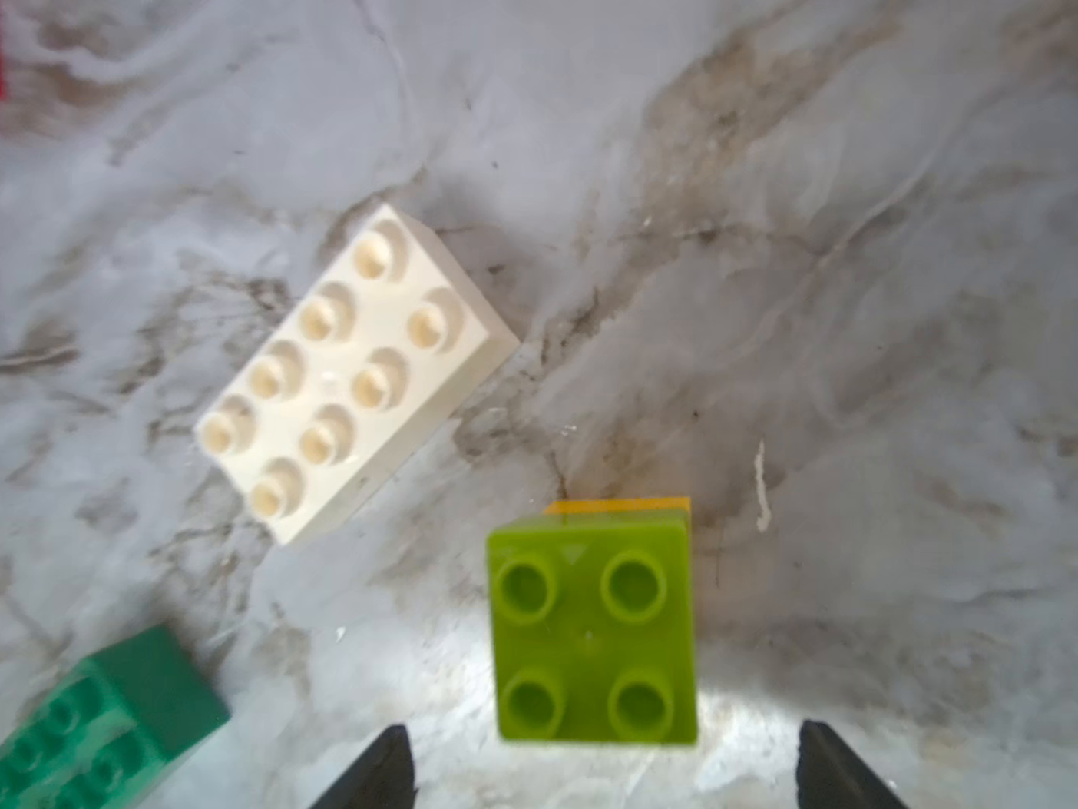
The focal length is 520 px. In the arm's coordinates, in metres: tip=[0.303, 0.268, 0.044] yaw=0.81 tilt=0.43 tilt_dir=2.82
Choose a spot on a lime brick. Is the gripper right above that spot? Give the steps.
Lime brick: pixel (591, 631)
Where the gripper would land: (633, 680)
Gap right in the image ≈ 0.000 m
Gap up in the image ≈ 0.028 m
Image right, in the arm's axes = (cos(yaw), sin(yaw)) = (cos(0.81), sin(0.81)) = (0.689, 0.724)
Image up, in the arm's axes = (-sin(yaw), cos(yaw)) = (-0.724, 0.689)
Move = gap right × image right + gap up × image up = 0.000 × (0.689, 0.724) + 0.028 × (-0.724, 0.689) = (-0.020, 0.019) m
Goal = tip + move = (0.303, 0.268) + (-0.020, 0.019) = (0.283, 0.287) m
Distance to move = √((-0.020)² + 0.019²) = 0.028 m
Lined up (within 0.02 m)? 0.028 ≥ 0.02, so no
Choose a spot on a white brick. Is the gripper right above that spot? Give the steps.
White brick: pixel (353, 374)
Where the gripper would land: (633, 680)
Gap right in the image ≈ -0.051 m
Gap up in the image ≈ 0.064 m
Image right, in the arm's axes = (cos(yaw), sin(yaw)) = (cos(0.81), sin(0.81)) = (0.689, 0.724)
Image up, in the arm's axes = (-sin(yaw), cos(yaw)) = (-0.724, 0.689)
Move = gap right × image right + gap up × image up = -0.051 × (0.689, 0.724) + 0.064 × (-0.724, 0.689) = (-0.081, 0.007) m
Goal = tip + move = (0.303, 0.268) + (-0.081, 0.007) = (0.222, 0.275) m
Distance to move = √((-0.081)² + 0.007²) = 0.081 m
Lined up (within 0.02 m)? 0.081 ≥ 0.02, so no
